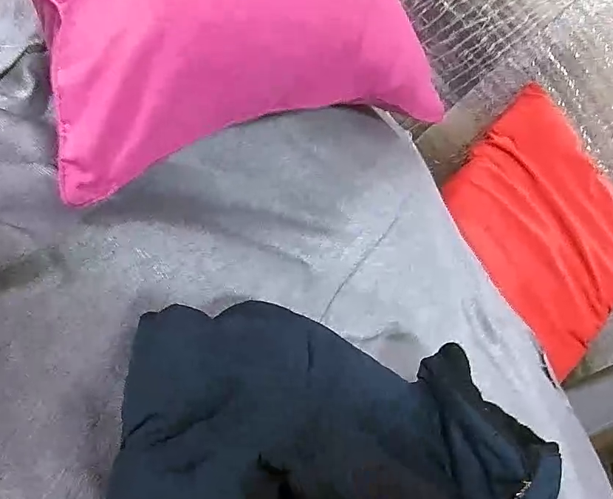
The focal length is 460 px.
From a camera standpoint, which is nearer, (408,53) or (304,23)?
(304,23)

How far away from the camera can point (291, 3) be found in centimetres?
23.7

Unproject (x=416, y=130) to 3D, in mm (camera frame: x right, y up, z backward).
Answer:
(197, 226, -804)

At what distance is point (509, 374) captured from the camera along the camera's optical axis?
47.9cm

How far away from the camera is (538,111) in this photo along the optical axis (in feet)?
2.194

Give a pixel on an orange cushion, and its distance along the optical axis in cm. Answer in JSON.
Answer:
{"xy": [544, 219], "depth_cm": 64.2}

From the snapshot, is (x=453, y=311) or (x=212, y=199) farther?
(x=453, y=311)

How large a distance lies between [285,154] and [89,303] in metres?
0.200

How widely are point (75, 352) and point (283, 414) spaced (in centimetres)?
9.9

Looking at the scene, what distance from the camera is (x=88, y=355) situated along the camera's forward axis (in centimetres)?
18.7

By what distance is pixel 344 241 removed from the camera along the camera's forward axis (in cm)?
36.5

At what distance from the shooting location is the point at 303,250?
349 mm

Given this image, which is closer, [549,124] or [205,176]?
[205,176]

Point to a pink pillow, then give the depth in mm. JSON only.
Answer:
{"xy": [198, 4], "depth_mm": 198}

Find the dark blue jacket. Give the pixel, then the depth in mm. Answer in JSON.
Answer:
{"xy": [256, 404], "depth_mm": 179}

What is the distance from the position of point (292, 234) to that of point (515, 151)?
1.590 feet

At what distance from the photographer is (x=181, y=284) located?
249mm

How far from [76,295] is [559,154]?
0.724 metres

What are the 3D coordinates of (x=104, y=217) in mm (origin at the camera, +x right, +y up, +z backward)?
(-107, 21, -226)

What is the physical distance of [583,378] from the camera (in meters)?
0.915
